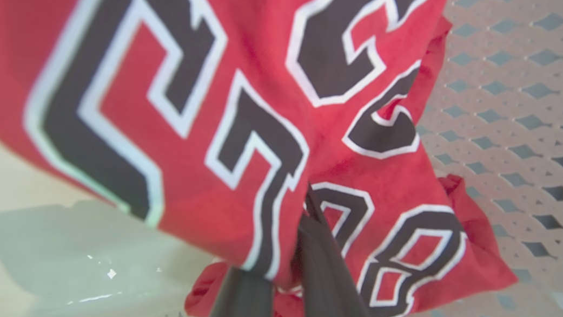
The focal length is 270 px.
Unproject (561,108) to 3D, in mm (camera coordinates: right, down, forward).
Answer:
(99, -18, 85)

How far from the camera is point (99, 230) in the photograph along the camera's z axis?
12.5 cm

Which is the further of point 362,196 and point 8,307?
point 8,307

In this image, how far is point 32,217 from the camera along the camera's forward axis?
0.386 feet

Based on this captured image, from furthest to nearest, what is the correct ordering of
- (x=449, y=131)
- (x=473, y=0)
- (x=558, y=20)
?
(x=449, y=131)
(x=473, y=0)
(x=558, y=20)

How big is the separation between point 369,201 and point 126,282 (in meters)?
0.125

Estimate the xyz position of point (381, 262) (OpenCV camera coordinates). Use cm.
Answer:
(3.9, 4.1, 10.1)

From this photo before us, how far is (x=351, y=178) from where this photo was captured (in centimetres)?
10.1

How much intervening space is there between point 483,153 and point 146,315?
0.177 meters

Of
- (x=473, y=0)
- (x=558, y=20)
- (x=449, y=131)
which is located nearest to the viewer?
(x=558, y=20)

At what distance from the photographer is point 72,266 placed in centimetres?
12.5

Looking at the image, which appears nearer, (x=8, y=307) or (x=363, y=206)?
(x=363, y=206)

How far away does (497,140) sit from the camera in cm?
10.5

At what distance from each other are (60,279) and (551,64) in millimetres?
224

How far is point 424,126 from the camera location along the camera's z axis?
0.439 feet

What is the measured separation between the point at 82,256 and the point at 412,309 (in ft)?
0.500

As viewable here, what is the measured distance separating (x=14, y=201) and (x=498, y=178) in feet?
0.690

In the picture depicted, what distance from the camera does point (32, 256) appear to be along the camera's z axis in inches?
4.74

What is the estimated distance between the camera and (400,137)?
0.340ft

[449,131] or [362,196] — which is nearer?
[362,196]

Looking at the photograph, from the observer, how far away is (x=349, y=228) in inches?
3.96

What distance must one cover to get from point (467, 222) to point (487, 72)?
6.5 centimetres

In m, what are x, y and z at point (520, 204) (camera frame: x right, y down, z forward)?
(0.098, 0.019, 0.100)
